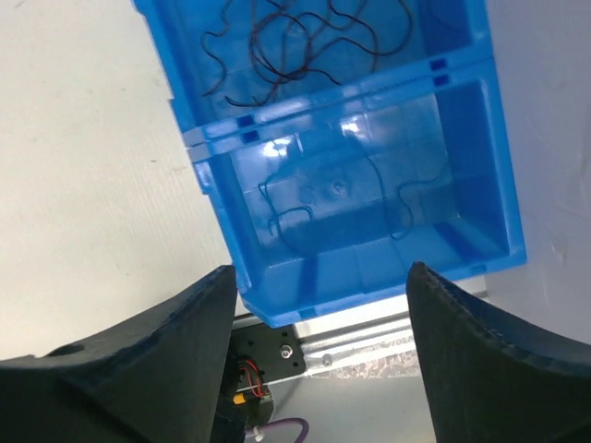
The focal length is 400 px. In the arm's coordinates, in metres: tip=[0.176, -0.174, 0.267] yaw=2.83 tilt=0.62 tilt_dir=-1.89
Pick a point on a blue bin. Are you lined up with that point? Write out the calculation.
Blue bin: pixel (355, 173)
Spot straight below the gripper: (321, 174)
Error right in the image ≈ 0.034 m
Error up in the image ≈ 0.002 m
Image right, in the arm's axes = (cos(yaw), sin(yaw)) = (cos(2.83), sin(2.83)) = (-0.952, 0.307)
Image up, in the arm's axes = (-sin(yaw), cos(yaw)) = (-0.307, -0.952)
Move = error right · image right + error up · image up = 0.034 · (-0.952, 0.307) + 0.002 · (-0.307, -0.952) = (-0.033, 0.009) m
Target = tip + move = (0.176, -0.174) + (-0.033, 0.009) = (0.143, -0.165) m
Distance to move = √((-0.033)² + 0.009²) = 0.034 m
Lined up (within 0.02 m)? 0.034 ≥ 0.02, so no
